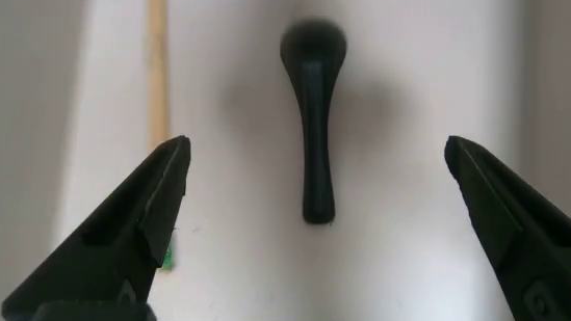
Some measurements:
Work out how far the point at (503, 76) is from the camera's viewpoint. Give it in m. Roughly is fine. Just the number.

0.23

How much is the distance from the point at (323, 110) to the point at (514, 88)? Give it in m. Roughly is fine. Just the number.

0.14

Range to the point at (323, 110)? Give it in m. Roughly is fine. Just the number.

0.24

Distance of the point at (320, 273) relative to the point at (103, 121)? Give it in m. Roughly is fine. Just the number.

0.20

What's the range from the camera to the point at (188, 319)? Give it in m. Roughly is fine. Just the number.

0.25

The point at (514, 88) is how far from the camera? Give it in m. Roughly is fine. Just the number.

0.23

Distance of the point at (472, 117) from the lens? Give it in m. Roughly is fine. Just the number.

0.24

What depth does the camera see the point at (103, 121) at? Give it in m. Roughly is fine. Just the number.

0.27

